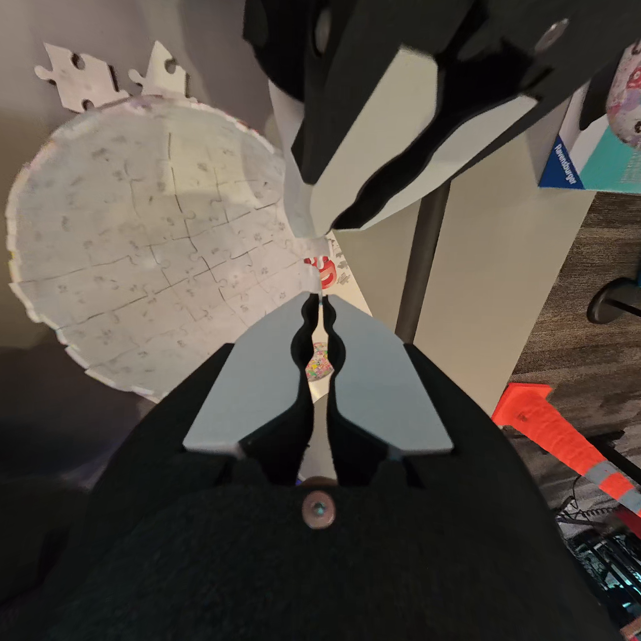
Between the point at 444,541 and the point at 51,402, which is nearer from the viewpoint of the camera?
the point at 444,541

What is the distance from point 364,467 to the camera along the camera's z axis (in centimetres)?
7.1

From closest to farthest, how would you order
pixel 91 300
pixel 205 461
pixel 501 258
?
pixel 205 461, pixel 91 300, pixel 501 258

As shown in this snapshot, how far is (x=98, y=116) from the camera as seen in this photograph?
8.7 centimetres

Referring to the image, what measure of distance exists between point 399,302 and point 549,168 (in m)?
0.161

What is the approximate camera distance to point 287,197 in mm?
109

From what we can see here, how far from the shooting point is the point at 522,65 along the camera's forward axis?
0.243 ft

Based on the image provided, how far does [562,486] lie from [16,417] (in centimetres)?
341.4

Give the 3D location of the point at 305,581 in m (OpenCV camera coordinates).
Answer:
(-0.002, 0.039, 0.041)

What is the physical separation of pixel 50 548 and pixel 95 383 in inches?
5.00

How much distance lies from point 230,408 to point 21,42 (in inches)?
8.27

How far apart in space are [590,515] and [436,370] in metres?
4.294

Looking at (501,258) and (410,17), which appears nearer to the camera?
(410,17)

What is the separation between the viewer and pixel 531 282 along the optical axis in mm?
287

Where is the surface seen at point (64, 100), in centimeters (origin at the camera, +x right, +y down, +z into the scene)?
(-13.5, -11.6, 14.6)

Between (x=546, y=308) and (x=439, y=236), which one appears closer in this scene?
(x=439, y=236)

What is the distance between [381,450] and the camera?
6.4 centimetres

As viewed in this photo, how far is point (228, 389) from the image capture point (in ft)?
0.253

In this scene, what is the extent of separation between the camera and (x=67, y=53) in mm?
138

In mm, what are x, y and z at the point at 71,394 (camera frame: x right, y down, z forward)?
(-203, 61, 226)

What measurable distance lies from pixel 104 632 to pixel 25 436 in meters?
0.302

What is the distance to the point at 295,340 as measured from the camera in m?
0.095

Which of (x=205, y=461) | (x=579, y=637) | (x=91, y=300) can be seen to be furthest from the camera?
(x=91, y=300)
